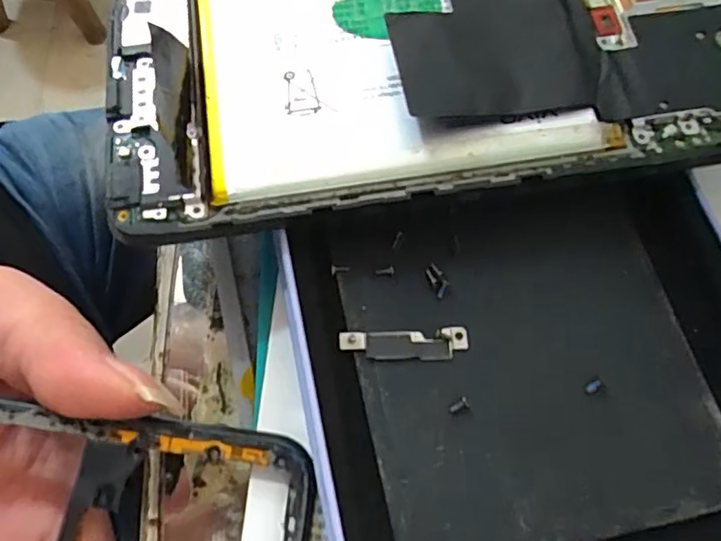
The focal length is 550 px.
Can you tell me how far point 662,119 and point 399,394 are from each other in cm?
8.6

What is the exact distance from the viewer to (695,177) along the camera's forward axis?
12.7 centimetres

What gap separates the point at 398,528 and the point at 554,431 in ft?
0.124

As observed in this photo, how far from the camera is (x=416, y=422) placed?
118mm

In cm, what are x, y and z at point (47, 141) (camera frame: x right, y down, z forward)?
(-24.1, -9.9, 40.5)

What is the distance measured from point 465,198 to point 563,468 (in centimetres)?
5.9

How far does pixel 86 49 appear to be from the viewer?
3.613 feet

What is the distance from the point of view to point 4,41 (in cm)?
111.1

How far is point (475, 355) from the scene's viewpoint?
12.4 cm

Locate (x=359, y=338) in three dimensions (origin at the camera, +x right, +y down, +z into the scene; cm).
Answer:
(0.0, 1.5, 12.3)

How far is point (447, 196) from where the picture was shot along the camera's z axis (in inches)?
4.72

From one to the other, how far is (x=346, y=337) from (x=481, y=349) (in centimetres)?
3.0

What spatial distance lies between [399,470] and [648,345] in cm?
6.1

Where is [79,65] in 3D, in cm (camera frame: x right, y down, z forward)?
(-61.3, -44.7, 113.6)

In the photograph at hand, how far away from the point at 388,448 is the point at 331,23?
0.320ft

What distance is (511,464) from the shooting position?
11.7cm

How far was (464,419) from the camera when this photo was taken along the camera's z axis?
119 mm

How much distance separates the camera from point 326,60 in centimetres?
12.6
